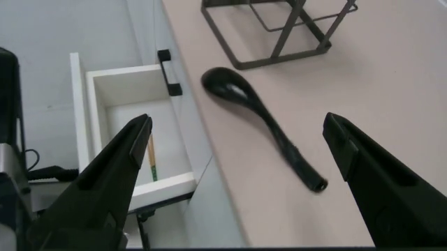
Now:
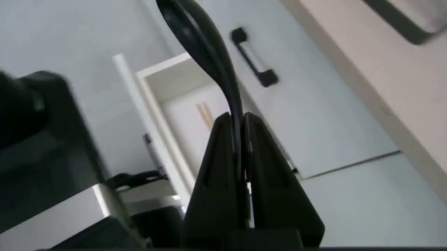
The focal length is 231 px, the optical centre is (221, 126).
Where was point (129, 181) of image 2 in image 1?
[59, 175]
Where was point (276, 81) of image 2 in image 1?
[182, 93]
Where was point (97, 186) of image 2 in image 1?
[3, 146]
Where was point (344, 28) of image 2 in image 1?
[190, 48]
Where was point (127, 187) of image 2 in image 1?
[54, 180]
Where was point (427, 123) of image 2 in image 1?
[216, 112]
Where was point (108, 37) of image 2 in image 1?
[91, 49]
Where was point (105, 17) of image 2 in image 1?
[94, 32]
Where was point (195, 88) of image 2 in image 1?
[142, 100]
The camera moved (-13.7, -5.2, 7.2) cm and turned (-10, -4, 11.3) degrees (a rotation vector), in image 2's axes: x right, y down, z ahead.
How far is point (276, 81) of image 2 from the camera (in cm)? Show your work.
Same point in image 1: (182, 93)
Lens distortion: small
With the camera's turn undone = (182, 93) rotated by (10, 4, -11.3) degrees = (187, 58)
Disparity in x = 187 - 276 = -89 px
Pixels from centre = 187 - 221 = -34 px
Depth = (focal length * move right - pixels from centre * move ahead) / disparity = (231 * (-13.7) - (-34) * 7.2) / (-89) = (-3164.7 - (-244.8)) / (-89) = -2919.9 / (-89) = 32.8 cm
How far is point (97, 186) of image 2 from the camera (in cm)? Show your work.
Same point in image 1: (3, 146)
Lens distortion: small
With the camera's turn undone = (3, 146) rotated by (10, 4, -11.3) degrees = (38, 144)
Disparity in x = 38 - 97 = -59 px
Pixels from centre = 38 - 221 = -183 px
Depth = (focal length * move right - pixels from centre * move ahead) / disparity = (231 * (-13.7) - (-183) * 7.2) / (-59) = (-3164.7 - (-1317.6)) / (-59) = -1847.1 / (-59) = 31.3 cm
